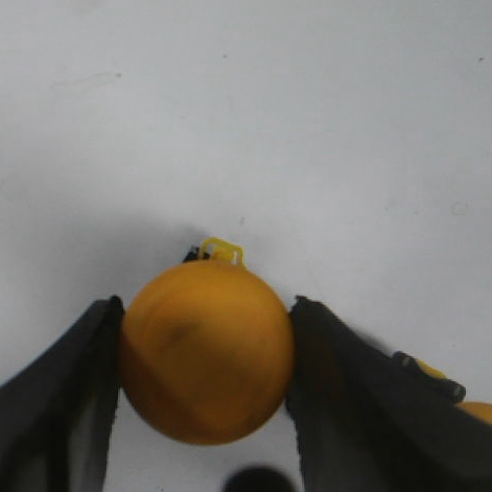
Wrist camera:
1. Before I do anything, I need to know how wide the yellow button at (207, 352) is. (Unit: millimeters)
about 41 mm
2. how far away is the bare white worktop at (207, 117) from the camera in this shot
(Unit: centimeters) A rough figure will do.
about 19 cm
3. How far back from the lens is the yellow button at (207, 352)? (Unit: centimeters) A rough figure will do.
about 11 cm
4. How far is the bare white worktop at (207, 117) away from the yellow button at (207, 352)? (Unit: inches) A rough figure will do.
about 4 in
